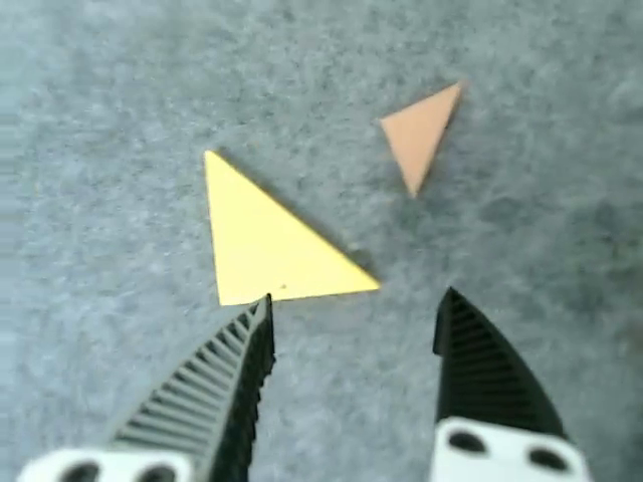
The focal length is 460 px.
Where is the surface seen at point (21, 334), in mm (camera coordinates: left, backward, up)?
(135, -213, -45)

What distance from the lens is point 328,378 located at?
19.7 cm

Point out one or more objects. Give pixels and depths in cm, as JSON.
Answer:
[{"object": "small tan triangle", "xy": [420, 131], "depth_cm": 17.7}, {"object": "yellow triangle", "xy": [266, 246], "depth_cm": 19.1}]

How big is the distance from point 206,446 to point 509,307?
0.141 m

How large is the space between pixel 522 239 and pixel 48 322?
209mm

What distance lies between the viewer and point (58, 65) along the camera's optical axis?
0.192 meters

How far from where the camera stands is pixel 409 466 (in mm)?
196

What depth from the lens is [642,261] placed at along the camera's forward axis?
17.2 cm

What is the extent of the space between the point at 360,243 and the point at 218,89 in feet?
0.281

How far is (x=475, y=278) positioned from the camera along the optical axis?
7.14 inches

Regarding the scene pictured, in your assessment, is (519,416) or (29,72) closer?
(519,416)

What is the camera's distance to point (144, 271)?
20.2 cm

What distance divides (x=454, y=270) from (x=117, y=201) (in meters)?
0.145

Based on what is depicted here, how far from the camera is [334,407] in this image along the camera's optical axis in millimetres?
199

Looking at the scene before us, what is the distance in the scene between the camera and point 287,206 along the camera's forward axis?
0.624 ft

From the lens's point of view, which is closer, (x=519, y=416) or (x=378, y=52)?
(x=519, y=416)

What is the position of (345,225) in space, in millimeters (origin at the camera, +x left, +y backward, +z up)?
(-14, -187, 5)

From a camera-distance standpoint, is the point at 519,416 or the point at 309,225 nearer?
the point at 519,416
